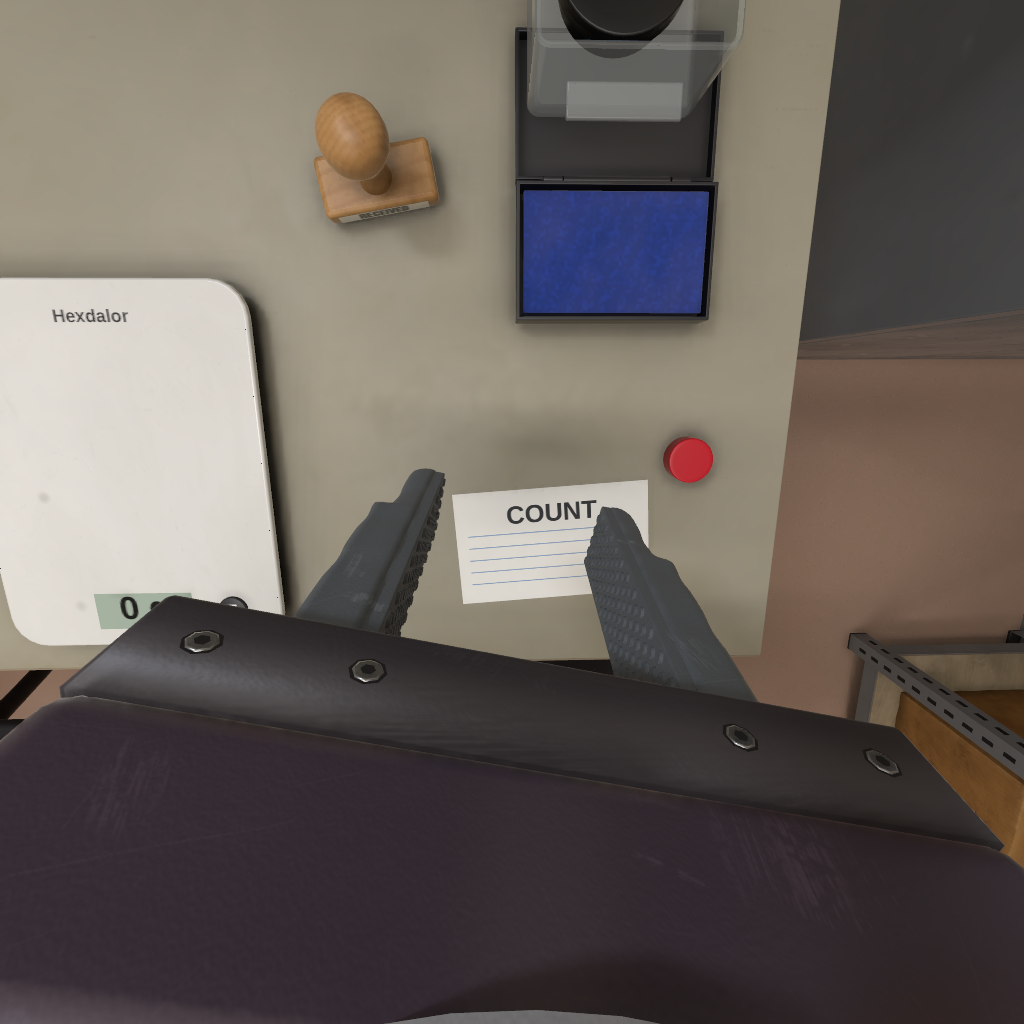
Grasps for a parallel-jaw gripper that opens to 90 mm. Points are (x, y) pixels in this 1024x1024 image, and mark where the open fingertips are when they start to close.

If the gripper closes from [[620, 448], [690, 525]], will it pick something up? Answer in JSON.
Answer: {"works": false, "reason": "misses"}

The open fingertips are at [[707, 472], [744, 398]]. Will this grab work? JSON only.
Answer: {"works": false, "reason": "finger_hits_object"}

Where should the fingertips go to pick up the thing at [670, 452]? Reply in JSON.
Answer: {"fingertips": [[668, 494], [701, 420]]}

